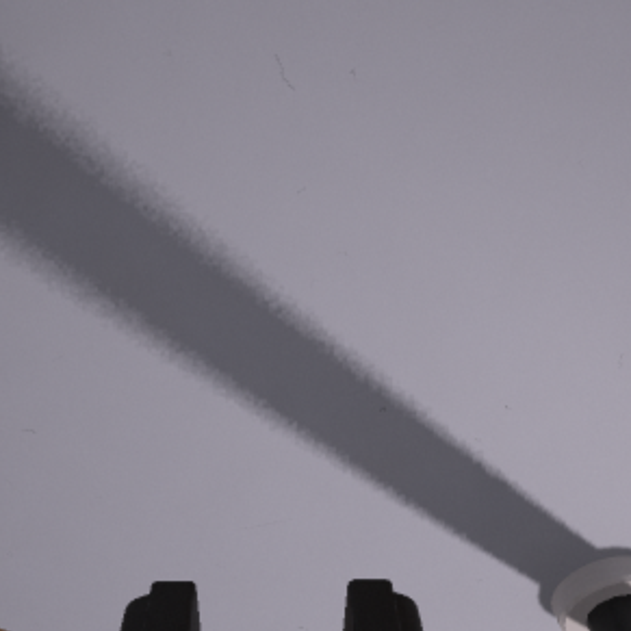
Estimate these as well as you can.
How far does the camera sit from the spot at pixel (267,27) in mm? Depth: 270 millimeters.
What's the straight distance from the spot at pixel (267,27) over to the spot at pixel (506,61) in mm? Somewhere around 106 millimeters.
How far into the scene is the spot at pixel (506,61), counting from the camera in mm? Around 284 millimeters.
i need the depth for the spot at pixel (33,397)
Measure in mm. I'd estimate 349 millimeters.
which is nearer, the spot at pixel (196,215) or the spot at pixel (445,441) The spot at pixel (196,215).
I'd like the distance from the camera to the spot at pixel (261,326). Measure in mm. It's 338 millimeters away.
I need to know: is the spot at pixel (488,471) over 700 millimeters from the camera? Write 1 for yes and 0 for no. 0
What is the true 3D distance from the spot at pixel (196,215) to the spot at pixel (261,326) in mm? It comes to 71 millimeters.
